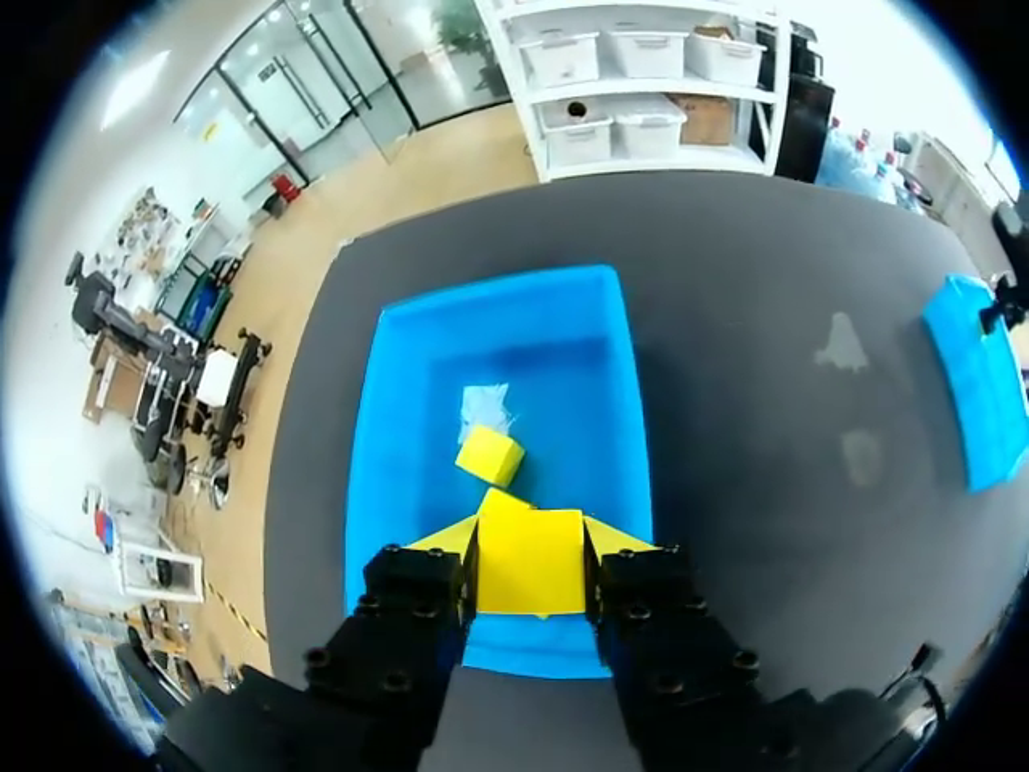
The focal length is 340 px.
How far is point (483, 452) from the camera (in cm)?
20.9
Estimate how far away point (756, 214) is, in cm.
27.3
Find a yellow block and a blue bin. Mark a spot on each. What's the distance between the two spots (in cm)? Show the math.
Yellow block: at (491, 457), depth ≈ 20.7 cm
Blue bin: at (544, 333), depth ≈ 25.2 cm
Offset in the image plane ≈ 9.1 cm
Depth offset = 25.2 - 20.7 = 4.5 cm
Total distance = √(offset in the image plane² + depth offset²) = √(9.1² + 4.5²) = 10.2 cm
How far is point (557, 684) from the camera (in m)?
0.169
